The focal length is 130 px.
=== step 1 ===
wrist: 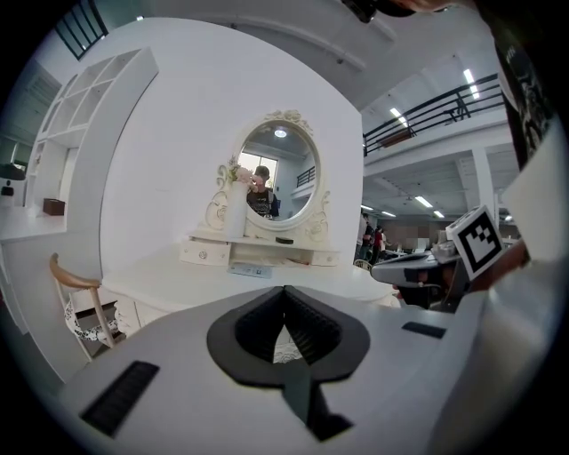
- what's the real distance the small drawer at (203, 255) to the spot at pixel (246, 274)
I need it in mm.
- The spot at pixel (246, 274) lies at a distance from the small drawer at (203, 255) of about 155 millimetres.
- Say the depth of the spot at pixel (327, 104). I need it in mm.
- The camera sees the spot at pixel (327, 104) at a depth of 744 millimetres.
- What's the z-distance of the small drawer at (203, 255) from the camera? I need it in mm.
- In this image, the depth of the small drawer at (203, 255) is roughly 400 millimetres.
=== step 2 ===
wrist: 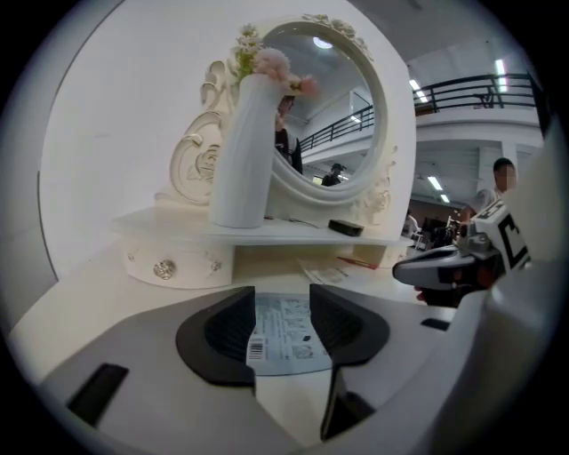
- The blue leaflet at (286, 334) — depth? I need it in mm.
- The depth of the blue leaflet at (286, 334) is 122 millimetres.
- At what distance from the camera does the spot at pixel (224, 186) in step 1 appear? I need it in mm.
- The spot at pixel (224, 186) in step 1 is at a depth of 586 millimetres.
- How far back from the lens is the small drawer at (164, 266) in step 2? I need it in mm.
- Relative to the camera, the small drawer at (164, 266) in step 2 sits at a depth of 132 millimetres.
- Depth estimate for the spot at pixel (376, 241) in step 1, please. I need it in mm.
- The camera is separated from the spot at pixel (376, 241) in step 1 by 3846 millimetres.
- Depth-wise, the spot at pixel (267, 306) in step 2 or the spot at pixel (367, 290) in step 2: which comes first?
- Between the spot at pixel (267, 306) in step 2 and the spot at pixel (367, 290) in step 2, the one that comes first in depth is the spot at pixel (267, 306) in step 2.
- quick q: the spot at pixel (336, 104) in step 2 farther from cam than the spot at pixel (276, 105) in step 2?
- Yes.
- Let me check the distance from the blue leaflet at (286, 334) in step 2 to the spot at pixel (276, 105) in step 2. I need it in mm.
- Between the blue leaflet at (286, 334) in step 2 and the spot at pixel (276, 105) in step 2, the distance is 317 millimetres.
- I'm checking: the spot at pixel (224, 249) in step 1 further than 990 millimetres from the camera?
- No.
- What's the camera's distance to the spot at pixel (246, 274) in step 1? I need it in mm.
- The depth of the spot at pixel (246, 274) in step 1 is 400 millimetres.
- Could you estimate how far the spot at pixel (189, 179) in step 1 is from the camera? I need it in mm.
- The spot at pixel (189, 179) in step 1 sits 540 millimetres from the camera.
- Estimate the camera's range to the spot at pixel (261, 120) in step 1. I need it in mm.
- The spot at pixel (261, 120) in step 1 appears at a camera distance of 602 millimetres.
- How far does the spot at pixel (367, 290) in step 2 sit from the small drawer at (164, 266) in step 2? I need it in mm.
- The Euclidean distance from the small drawer at (164, 266) in step 2 to the spot at pixel (367, 290) in step 2 measures 339 millimetres.
